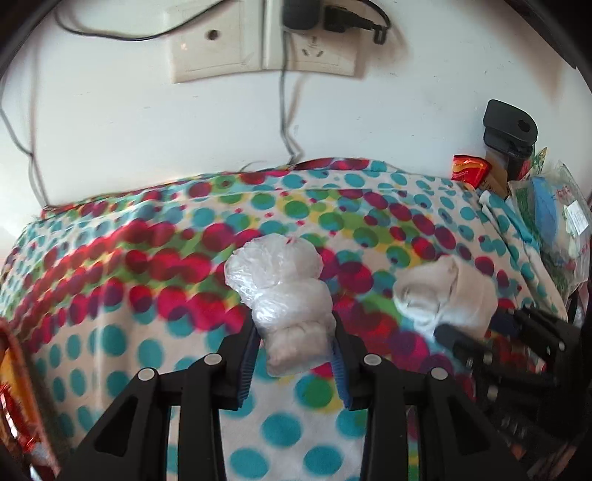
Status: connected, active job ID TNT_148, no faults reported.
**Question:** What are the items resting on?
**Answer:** A surface covered with polka-dot fabric

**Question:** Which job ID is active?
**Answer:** TNT_148

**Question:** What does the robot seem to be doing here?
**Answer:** It seems to be picking up or handling a bundle wrapped in clear plastic.

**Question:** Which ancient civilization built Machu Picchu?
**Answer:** Machu Picchu was built by the Inca civilization in the fifteenth century.

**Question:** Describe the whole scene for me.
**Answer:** A black gripper reaches over a surface with a colorful spotted cover, with a plastic-wrapped bundle between its fingers. A bunched-up white item sits to the right, near another black mechanical part. Behind them is a white wall with outlets and dark cables.

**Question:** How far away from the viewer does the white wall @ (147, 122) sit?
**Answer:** About 17.1 centimetres.

